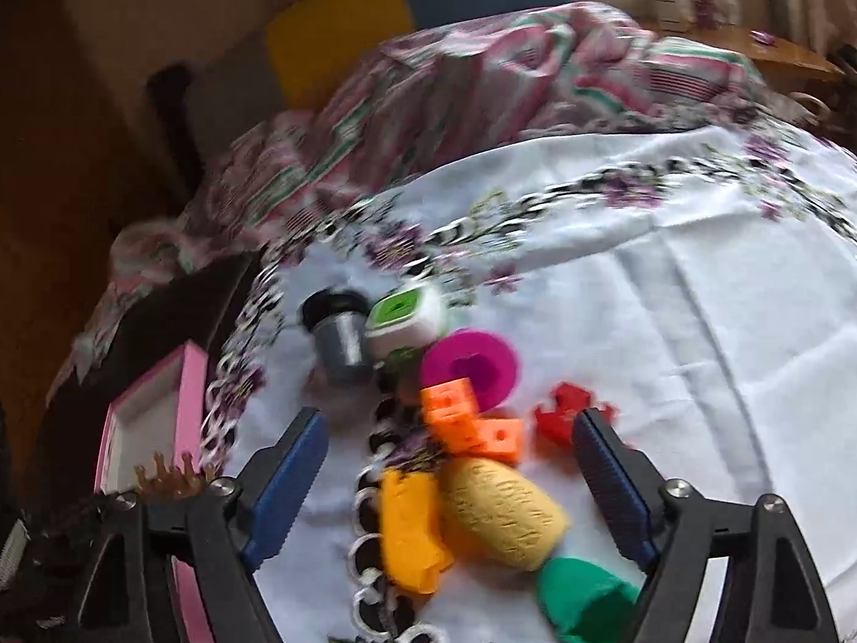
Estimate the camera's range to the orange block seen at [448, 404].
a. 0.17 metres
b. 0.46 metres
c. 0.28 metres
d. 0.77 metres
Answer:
a
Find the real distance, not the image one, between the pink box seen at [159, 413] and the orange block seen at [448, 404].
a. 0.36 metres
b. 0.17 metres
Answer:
a
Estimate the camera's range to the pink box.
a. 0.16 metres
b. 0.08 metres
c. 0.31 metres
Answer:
c
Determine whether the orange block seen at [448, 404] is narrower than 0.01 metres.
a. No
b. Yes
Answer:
a
